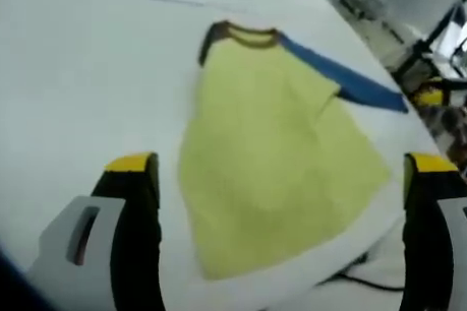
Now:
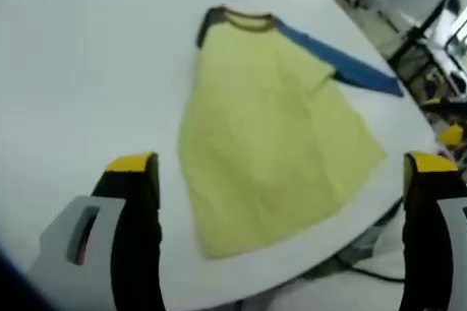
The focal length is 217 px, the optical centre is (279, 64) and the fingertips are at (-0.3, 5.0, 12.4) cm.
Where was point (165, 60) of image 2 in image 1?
[166, 77]
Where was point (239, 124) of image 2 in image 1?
[242, 145]
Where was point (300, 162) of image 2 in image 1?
[303, 182]
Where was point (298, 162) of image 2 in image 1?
[301, 182]
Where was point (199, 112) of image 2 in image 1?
[201, 131]
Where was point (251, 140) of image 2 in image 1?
[254, 161]
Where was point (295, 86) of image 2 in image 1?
[300, 105]
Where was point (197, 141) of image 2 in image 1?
[198, 162]
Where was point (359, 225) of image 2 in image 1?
[361, 244]
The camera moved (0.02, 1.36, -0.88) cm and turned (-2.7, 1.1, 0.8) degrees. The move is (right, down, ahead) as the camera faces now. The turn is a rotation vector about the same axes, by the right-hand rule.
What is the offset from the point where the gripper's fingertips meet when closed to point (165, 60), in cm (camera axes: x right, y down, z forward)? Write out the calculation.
Match in image 1: (166, 77)
Lens distortion: too large to triangulate
Depth by eye ≈ 29.8 cm
Right of the camera ≈ -17.5 cm
Down from the camera ≈ -0.6 cm
Offset = (right, down, depth) - fingertips = (-17.5, -0.6, 29.8) - (-0.3, 5.0, 12.4) = (-17.2, -5.6, 17.4) cm
Between the fingers? no
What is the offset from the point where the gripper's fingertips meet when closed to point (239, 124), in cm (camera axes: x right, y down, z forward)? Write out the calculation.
Match in image 1: (242, 145)
Lens distortion: too large to triangulate
Depth by eye ≈ 27.8 cm
Right of the camera ≈ -5.4 cm
Down from the camera ≈ 8.0 cm
Offset = (right, down, depth) - fingertips = (-5.4, 8.0, 27.8) - (-0.3, 5.0, 12.4) = (-5.1, 3.0, 15.4) cm
Between the fingers? no
